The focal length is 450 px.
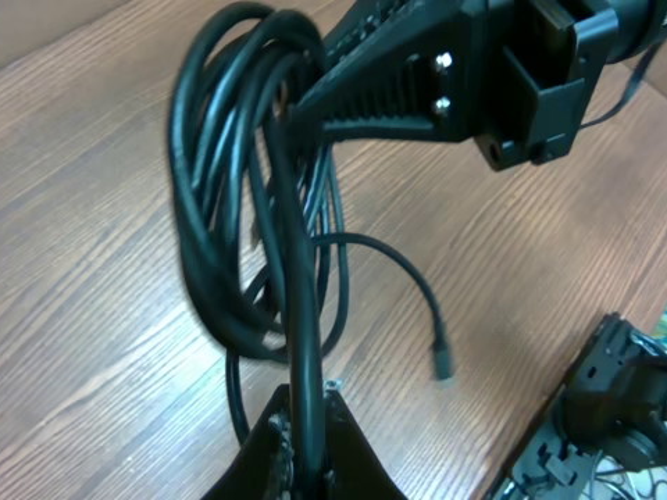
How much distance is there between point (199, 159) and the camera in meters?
0.10

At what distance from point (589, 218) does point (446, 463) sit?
1.271 feet

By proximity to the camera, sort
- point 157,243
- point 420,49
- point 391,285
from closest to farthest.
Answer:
point 420,49, point 157,243, point 391,285

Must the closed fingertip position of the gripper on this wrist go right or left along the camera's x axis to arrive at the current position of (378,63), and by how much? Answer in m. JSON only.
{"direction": "right", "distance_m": 0.020}

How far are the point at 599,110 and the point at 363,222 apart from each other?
1.454 ft

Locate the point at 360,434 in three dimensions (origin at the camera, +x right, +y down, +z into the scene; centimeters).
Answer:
(0.4, 2.9, 7.2)

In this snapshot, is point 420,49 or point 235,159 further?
point 420,49

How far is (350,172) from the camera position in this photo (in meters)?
0.58

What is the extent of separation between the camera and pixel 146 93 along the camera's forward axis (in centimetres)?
56.3

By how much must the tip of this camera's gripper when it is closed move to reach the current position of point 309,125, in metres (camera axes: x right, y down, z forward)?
(-0.005, -0.082, 0.080)

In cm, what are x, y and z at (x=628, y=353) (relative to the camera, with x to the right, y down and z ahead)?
(35.2, 12.4, 54.8)

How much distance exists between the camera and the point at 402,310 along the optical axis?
53.1 cm

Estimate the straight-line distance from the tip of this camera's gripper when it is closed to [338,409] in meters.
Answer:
0.02

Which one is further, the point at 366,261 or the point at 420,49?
the point at 366,261

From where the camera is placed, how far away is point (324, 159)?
0.621ft

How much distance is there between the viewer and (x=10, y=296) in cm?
44.9

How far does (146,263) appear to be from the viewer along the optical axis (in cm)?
49.0

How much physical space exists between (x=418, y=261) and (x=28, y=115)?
1.647 feet

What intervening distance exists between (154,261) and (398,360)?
29.2 cm

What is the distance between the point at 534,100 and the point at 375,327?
0.39m

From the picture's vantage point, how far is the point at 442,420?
49.7 centimetres

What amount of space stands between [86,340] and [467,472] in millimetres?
422

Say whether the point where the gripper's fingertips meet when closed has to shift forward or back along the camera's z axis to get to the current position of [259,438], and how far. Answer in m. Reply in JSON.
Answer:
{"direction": "back", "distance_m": 0.026}

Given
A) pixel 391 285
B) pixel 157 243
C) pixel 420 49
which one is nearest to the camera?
pixel 420 49

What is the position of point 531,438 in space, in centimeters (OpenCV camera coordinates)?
(20.9, 19.9, 48.3)

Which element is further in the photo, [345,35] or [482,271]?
[482,271]

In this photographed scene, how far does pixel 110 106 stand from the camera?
21.56 inches
